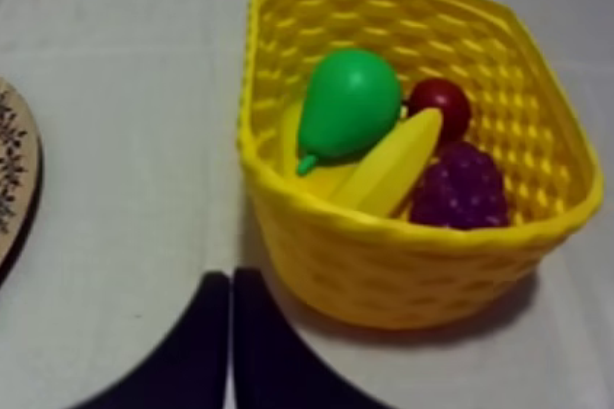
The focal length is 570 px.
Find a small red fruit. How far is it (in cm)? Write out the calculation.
Pixel: (441, 105)
Opposite edges: (419, 82), (465, 133)
Apparent span = sqrt((465 - 419)^2 + (133 - 82)^2) = 69 px
Physical span ≈ 4.6 cm
Depth = focal length * physical span / apparent span = 570 * 4.6 / 69 = 38.0 cm
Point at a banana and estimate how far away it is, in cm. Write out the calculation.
Pixel: (389, 162)
Opposite edges: (375, 145), (414, 183)
Apparent span = sqrt((414 - 375)^2 + (183 - 145)^2) = 54 px
Physical span ≈ 3.3 cm
Depth = focal length * physical span / apparent span = 570 * 3.3 / 54 = 34.8 cm
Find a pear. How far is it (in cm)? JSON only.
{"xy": [348, 101], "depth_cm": 34.3}
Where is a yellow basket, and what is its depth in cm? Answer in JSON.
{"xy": [411, 235], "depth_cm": 20.3}
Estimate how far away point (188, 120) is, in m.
0.40
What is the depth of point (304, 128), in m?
0.36
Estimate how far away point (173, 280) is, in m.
0.31
